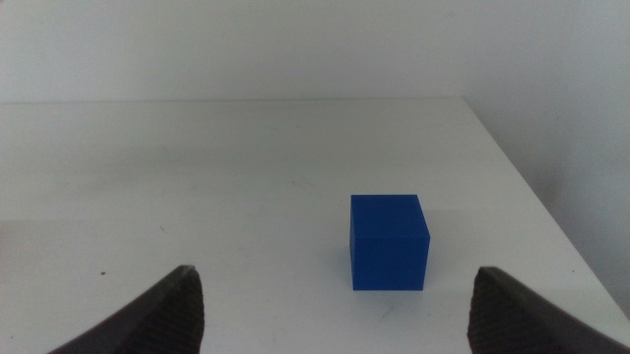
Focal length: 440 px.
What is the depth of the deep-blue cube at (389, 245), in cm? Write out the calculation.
Actual span ≈ 6.8 cm
Endpoints: (389, 195), (389, 289)
Span in the image = 289 - 195 = 94 px
Distance = focal length * actual span / span in the image = 440 * 6.8 / 94 = 31.8 cm
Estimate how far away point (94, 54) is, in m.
0.614
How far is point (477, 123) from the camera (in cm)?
56.5
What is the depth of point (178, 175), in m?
0.466
